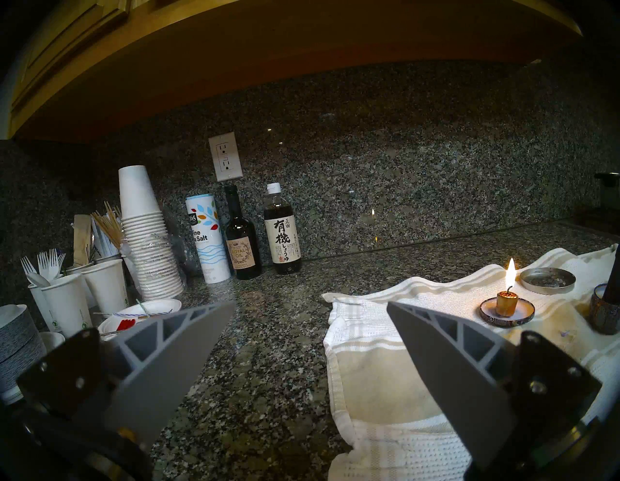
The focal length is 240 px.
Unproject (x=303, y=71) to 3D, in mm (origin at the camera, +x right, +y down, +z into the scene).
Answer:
(-14, -399, 512)

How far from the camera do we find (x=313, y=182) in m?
0.577

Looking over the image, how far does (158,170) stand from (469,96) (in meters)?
0.829

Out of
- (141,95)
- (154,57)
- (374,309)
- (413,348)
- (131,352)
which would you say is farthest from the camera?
(141,95)

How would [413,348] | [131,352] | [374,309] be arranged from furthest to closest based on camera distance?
[374,309] → [413,348] → [131,352]

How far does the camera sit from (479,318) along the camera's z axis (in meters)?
0.246

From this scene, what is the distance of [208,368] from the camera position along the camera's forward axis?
248mm

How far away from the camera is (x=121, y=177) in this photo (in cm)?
44.4

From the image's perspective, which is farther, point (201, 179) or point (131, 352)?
point (201, 179)

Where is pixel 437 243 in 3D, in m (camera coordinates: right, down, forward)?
(0.325, 0.004, 0.574)

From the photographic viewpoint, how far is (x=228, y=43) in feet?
1.193

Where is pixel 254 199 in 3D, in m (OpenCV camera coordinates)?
(-0.138, -0.106, 0.592)

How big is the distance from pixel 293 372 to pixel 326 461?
9.9 centimetres

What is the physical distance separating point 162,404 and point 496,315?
311 millimetres

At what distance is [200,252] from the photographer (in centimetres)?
54.7

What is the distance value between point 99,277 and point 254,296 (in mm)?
328

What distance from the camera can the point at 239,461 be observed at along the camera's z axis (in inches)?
5.45

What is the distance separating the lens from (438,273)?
0.400 metres

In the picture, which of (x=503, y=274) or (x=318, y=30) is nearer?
(x=503, y=274)

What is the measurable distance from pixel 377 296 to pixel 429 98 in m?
0.504

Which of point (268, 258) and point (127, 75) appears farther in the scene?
point (268, 258)

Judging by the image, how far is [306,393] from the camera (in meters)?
0.198

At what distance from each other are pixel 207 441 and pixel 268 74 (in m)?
0.650
